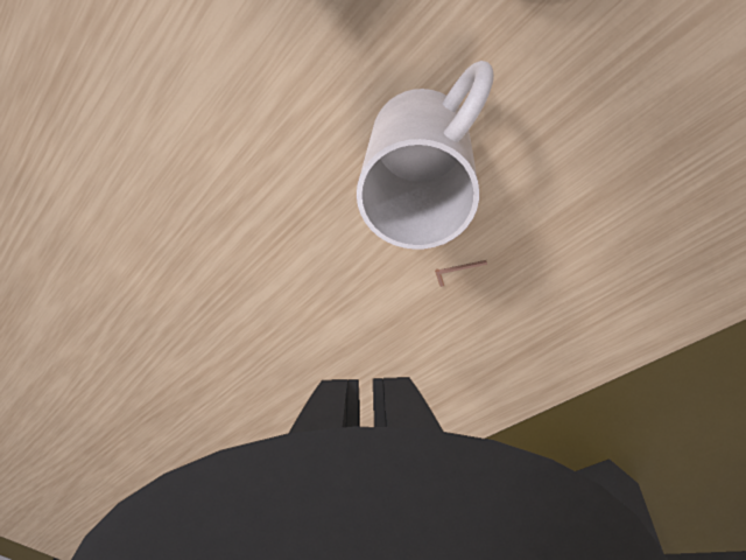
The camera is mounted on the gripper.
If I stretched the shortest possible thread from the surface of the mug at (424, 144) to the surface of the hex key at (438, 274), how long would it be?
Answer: Approximately 80 mm
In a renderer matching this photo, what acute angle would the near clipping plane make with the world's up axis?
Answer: Approximately 52 degrees
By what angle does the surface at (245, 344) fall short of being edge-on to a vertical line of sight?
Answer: Approximately 90 degrees
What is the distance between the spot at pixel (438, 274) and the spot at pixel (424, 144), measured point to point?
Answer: Approximately 172 mm
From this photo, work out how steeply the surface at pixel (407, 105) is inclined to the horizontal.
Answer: Approximately 90 degrees
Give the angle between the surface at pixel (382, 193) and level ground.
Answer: Approximately 90 degrees
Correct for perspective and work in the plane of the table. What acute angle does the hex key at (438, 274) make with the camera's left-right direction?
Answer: Approximately 19 degrees
